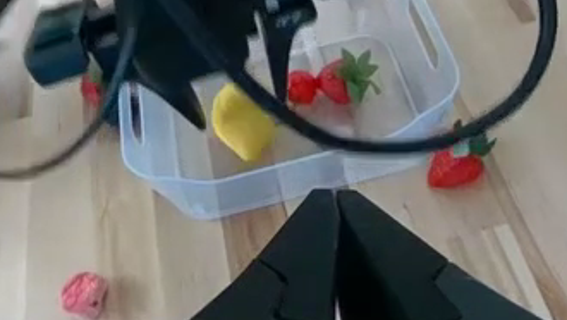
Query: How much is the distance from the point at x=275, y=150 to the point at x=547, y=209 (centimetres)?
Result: 17.7
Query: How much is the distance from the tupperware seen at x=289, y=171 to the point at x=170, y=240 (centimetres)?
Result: 9.4
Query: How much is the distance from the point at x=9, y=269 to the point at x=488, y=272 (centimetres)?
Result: 30.4
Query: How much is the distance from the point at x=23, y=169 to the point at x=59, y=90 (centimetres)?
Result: 7.1
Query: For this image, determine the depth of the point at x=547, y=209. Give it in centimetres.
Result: 33.9
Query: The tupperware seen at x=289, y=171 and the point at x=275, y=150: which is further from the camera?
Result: point at x=275, y=150
